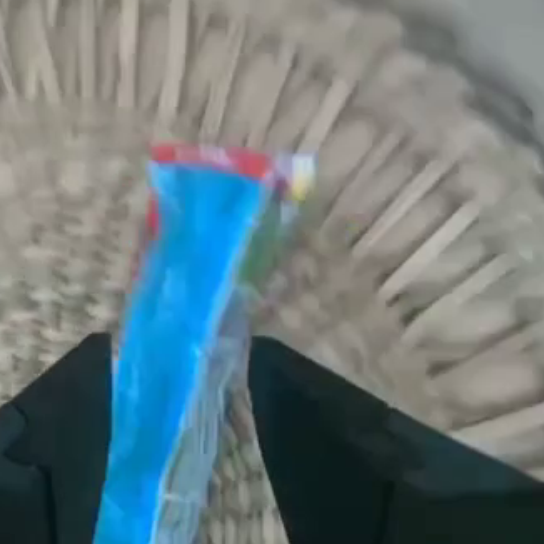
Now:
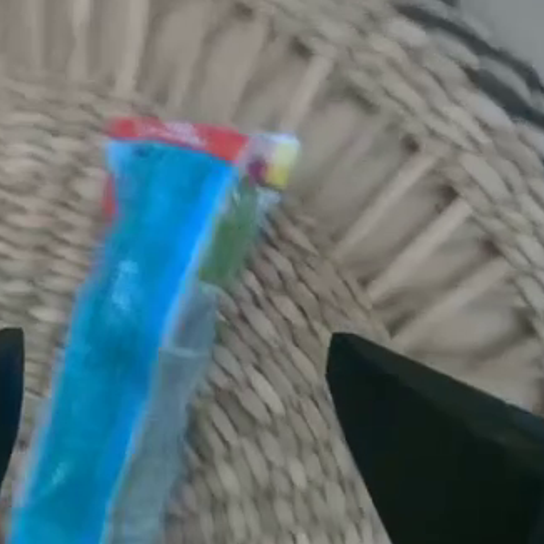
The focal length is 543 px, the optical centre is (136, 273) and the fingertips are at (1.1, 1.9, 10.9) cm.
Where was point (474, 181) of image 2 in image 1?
[475, 192]
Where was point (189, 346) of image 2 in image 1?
[227, 338]
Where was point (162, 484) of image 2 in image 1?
[207, 456]
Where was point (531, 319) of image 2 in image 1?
[527, 311]
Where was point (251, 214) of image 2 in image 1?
[277, 226]
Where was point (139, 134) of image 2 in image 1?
[180, 154]
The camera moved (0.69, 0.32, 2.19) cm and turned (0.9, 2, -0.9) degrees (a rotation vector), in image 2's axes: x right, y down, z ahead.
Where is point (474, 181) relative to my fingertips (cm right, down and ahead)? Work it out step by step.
Same point in image 1: (475, 192)
Lens distortion: small
Without the rotation = (475, 192) rotated by (-0.9, -2, 0.9) degrees = (450, 207)
Shift in y = 207 - 181 = 26 px
Pixels from centre = 207 - 273 = -66 px
Depth = (focal length * move down - pixels from centre * move ahead) / shift = (543 * 0.32 - (-66) * 2.19) / 26 = (173.76 - (-144.54)) / 26 = 318.3 / 26 = 12.2 cm
Right of the camera = (x - centre x) * depth / focal length = (474 - 136) * 12.2 / 543 = 7.6 cm
Down from the camera = (y - centre y) * depth / focal length = (181 - 273) * 12.2 / 543 = -2.1 cm
Offset = (right, down, depth) - fingertips = (7.6, -2.1, 12.2) - (1.1, 1.9, 10.9) = (6.5, -4.0, 1.3) cm
Between the fingers? no
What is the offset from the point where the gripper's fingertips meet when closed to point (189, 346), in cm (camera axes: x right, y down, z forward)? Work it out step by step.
Same point in image 1: (227, 338)
Lens distortion: small
Without the rotation = (227, 338) rotated by (-0.9, -2, 0.9) degrees = (207, 348)
Shift in x = 207 - 189 = 18 px
Pixels from centre = 207 - 136 = 71 px
Depth = (focal length * move right - pixels from centre * move ahead) / shift = (543 * 0.69 - 71 * 2.19) / 18 = (374.67 - 155.49) / 18 = 219.18 / 18 = 12.2 cm
Right of the camera = (x - centre x) * depth / focal length = (189 - 136) * 12.2 / 543 = 1.2 cm
Down from the camera = (y - centre y) * depth / focal length = (346 - 273) * 12.2 / 543 = 1.6 cm
Offset = (right, down, depth) - fingertips = (1.2, 1.6, 12.2) - (1.1, 1.9, 10.9) = (0.1, -0.3, 1.3) cm
Between the fingers? maybe
